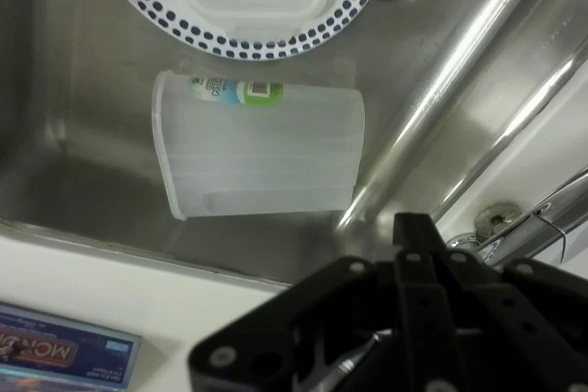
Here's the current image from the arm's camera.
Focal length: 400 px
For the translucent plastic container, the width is 0.207 meters.
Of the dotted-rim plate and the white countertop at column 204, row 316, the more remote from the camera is the white countertop.
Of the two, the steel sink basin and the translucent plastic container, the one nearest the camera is the translucent plastic container.
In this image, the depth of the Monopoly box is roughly 0.459 meters.
